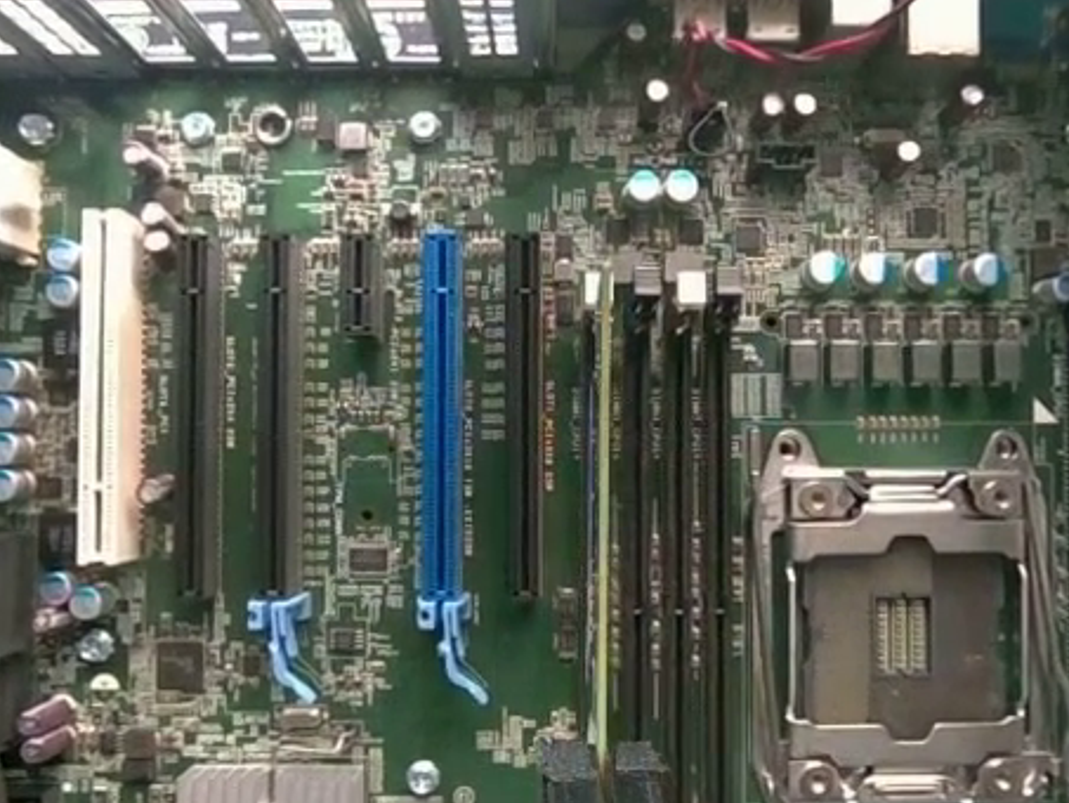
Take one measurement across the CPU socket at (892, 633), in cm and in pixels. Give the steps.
True size ~ 7.7 cm
Endpoints: (751, 635), (1057, 632)
Size in the image = sqrt((1057 - 751)**2 + (635 - 632)**2) = 306 px
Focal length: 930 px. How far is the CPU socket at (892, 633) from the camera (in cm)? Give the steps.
Distance from the camera = focal length * true size / size in the image = 930 * 7.7 / 306 = 23.4 cm
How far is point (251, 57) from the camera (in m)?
0.231
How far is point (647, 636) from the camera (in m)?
0.233
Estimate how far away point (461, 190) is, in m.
0.239
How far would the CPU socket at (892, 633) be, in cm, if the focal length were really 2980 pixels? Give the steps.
Distance from the camera = focal length * true size / size in the image = 2980 * 7.7 / 306 = 75.0 cm
